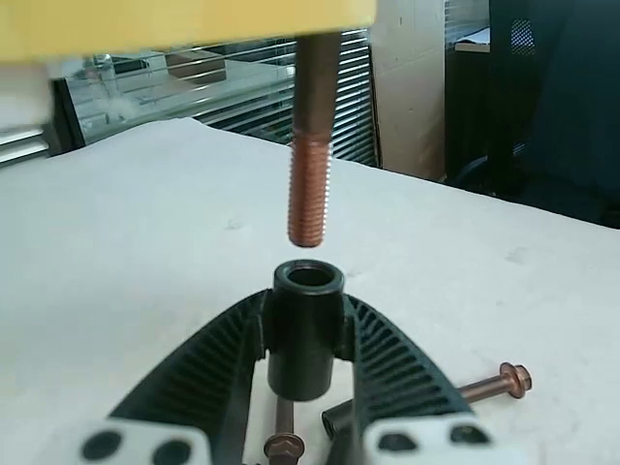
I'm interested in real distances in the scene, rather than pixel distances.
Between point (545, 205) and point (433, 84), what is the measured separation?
147.2cm

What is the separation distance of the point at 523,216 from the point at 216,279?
0.330 meters

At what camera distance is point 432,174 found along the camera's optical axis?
2.139 meters

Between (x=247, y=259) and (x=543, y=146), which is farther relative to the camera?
(x=543, y=146)

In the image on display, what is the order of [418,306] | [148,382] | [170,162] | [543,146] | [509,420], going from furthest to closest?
1. [170,162]
2. [543,146]
3. [418,306]
4. [509,420]
5. [148,382]

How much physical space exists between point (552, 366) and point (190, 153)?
56.1cm

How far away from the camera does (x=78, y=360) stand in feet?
1.004

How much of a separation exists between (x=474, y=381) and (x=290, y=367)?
187mm

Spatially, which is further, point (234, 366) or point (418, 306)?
point (418, 306)

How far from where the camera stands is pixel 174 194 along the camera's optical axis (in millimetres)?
546

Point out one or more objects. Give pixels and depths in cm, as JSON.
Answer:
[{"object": "black sleeve", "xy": [307, 334], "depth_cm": 13.0}]

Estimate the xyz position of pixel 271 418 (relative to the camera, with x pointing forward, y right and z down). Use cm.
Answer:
(25.8, -2.8, 10.9)

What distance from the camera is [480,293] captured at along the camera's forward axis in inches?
14.06

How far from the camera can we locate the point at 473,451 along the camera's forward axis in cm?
7.5

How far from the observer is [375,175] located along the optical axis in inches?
22.83

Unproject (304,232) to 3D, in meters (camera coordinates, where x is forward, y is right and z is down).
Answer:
(0.111, -0.004, 0.000)

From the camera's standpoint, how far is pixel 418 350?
10.8 centimetres

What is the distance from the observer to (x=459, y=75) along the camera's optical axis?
6.814 ft
